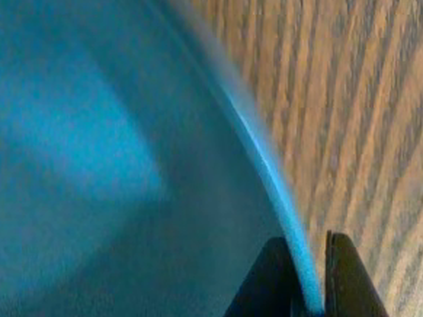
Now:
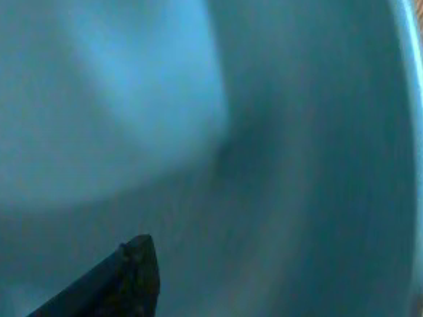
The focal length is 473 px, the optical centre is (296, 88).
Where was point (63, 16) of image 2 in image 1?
out of view
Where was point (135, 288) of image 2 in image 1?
on the gripper
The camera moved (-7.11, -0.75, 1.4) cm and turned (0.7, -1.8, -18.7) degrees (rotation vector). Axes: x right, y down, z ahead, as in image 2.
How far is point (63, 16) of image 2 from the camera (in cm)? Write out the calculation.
Match in image 1: out of view, so can't triangulate
Depth by eye: about 11.3 cm
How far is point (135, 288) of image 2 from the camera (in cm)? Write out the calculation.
Match in image 1: it moves with the camera, so can't triangulate
Depth by eye: about 8.4 cm
